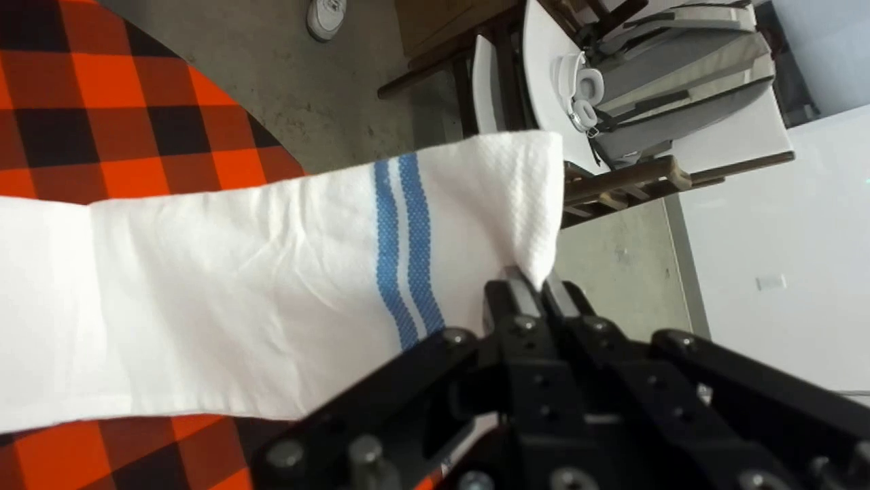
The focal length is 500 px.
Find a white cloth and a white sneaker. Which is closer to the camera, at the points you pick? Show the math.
White cloth: at (128, 310), depth: about 31.1 cm
White sneaker: at (321, 22), depth: about 144.5 cm
Depths: 31.1 < 144.5
Closer to the camera: white cloth
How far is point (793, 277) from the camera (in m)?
2.651
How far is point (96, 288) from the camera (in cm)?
31.8
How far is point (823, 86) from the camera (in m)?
2.648
